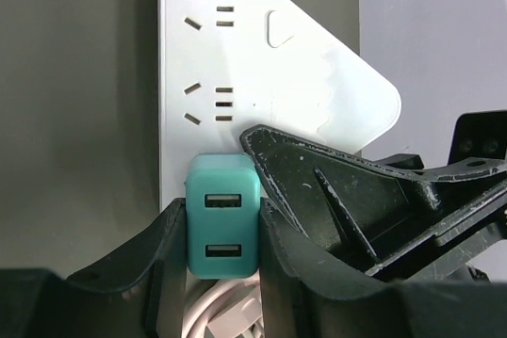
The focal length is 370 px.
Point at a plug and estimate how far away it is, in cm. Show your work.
Position in the image: (222, 182)
Edges: (222, 154), (222, 278)
Apparent size = 278 - 154 = 124 px
True size ≈ 4.3 cm
Distance from the camera = focal length * true size / apparent size = 370 * 4.3 / 124 = 12.8 cm
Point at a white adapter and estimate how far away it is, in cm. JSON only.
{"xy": [246, 60], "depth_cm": 16.0}
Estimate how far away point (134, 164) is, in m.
0.187
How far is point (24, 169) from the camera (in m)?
0.148
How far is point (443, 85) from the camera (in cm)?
36.9
